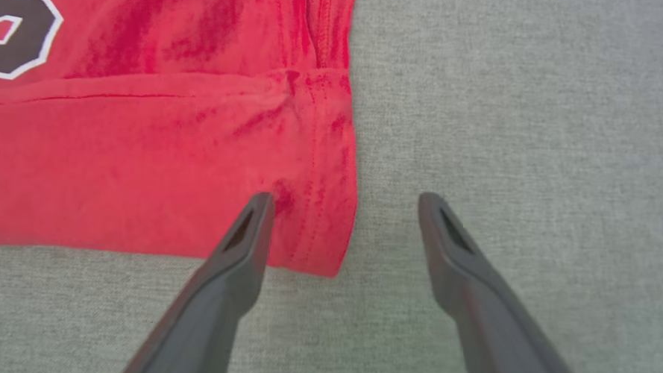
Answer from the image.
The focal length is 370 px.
**Question:** How far away from the viewer does the red hem at (315,216) sit (cm)? Return JSON.
**Answer:** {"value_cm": 14.2}

**Question:** How far into the scene is the spot at pixel (487,212), counting from the camera (cm)? Return JSON.
**Answer:** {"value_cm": 15.5}

**Question:** Let me know the depth of the spot at pixel (231,157). (in cm) Return JSON.
**Answer:** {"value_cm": 14.3}

**Question:** What is the distance between the camera and the spot at pixel (153,20) (cm)? Return JSON.
**Answer:** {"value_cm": 15.2}

**Question:** How far off is the spot at pixel (318,365) from whoever took this picture (cm)? Return JSON.
**Answer:** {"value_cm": 14.5}

**Question:** So how far away from us is the spot at pixel (172,119) in this picture (cm)? Return JSON.
**Answer:** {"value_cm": 14.3}

**Question:** how far is it the spot at pixel (172,119) to the red hem at (315,216)
(in cm) Return JSON.
**Answer:** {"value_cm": 6.7}

**Question:** Say the depth of the spot at pixel (301,348). (in cm) Return JSON.
**Answer:** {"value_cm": 14.5}

